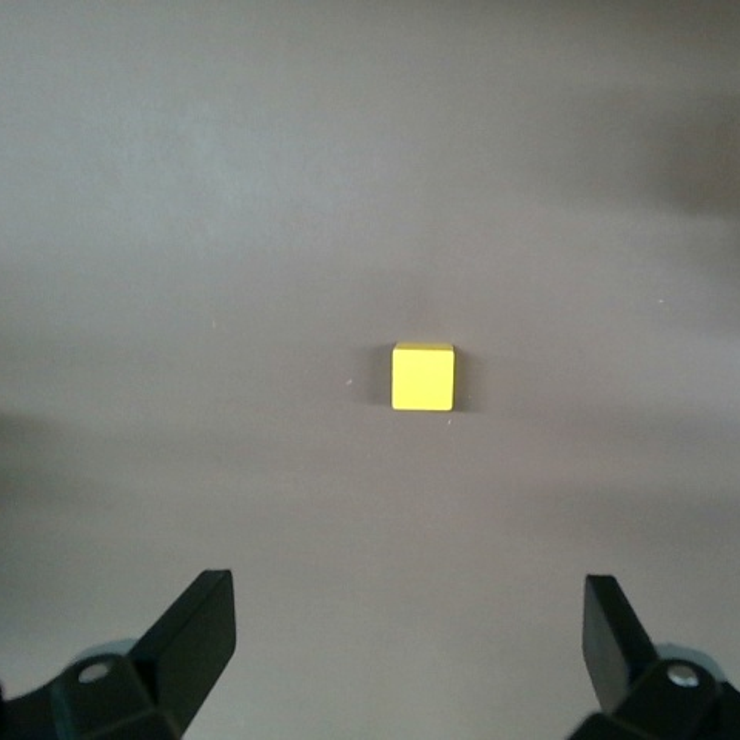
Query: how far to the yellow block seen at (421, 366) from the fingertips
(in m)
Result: 0.329 metres
